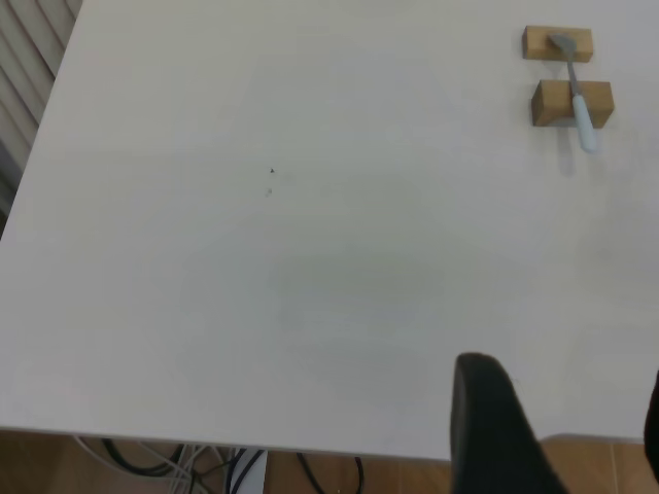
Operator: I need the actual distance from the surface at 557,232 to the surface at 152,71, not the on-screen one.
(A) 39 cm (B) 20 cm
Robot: (A)
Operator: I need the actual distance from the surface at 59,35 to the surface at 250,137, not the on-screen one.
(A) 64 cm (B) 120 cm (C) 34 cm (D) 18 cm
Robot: (C)
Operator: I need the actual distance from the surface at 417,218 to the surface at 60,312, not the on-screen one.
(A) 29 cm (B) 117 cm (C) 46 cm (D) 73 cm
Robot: (A)
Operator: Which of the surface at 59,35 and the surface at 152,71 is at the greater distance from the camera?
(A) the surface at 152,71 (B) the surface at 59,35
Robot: (B)
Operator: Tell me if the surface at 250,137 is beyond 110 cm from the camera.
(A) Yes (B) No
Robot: (B)
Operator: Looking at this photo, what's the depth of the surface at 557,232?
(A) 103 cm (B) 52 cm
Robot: (B)
